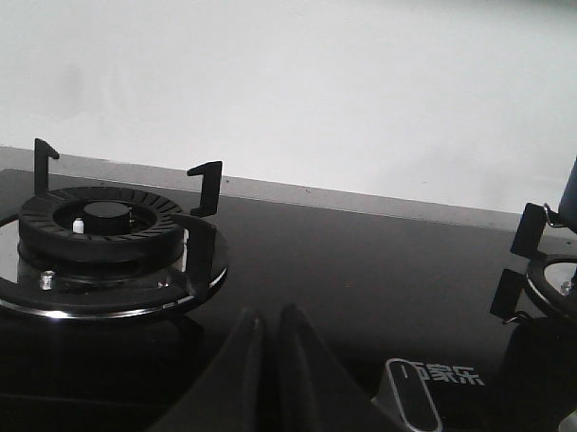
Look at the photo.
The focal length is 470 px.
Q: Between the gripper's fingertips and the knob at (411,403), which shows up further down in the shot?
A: the knob at (411,403)
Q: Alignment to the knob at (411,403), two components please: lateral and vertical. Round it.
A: right by 5 centimetres, then down by 6 centimetres
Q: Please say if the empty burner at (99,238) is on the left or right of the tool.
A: left
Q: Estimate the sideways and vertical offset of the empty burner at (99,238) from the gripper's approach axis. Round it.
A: left by 11 centimetres, then down by 5 centimetres
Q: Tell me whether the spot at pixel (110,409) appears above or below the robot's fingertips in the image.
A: below
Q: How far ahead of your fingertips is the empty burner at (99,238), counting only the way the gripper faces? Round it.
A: 18 centimetres
